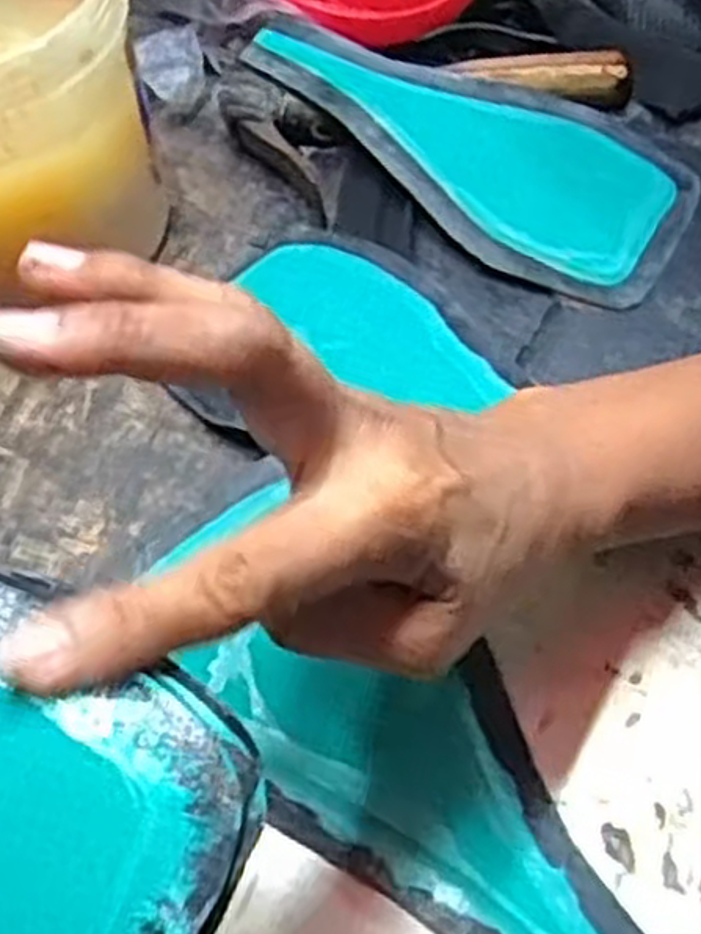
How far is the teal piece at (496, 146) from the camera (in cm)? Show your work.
Edges: (246, 45), (670, 256)
Physical span ≈ 21.6 cm
Span in the image = √((670 - 246)² + (256 - 45)²) = 474 px
Focal length ≈ 1110 px
Depth = focal length · physical span / span in the image = 1110 · 21.6 / 474 = 50.6 cm
